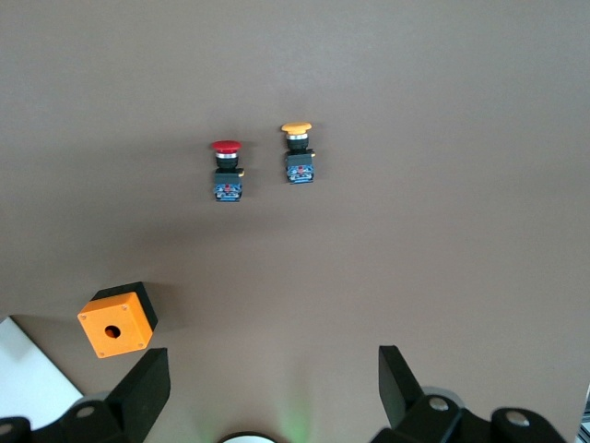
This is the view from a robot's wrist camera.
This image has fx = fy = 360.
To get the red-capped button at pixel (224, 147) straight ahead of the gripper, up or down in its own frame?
It's up.

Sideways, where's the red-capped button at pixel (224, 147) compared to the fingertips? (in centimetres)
8cm left, more or less.

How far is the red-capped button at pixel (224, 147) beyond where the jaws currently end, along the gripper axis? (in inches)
12in in the pointing direction.

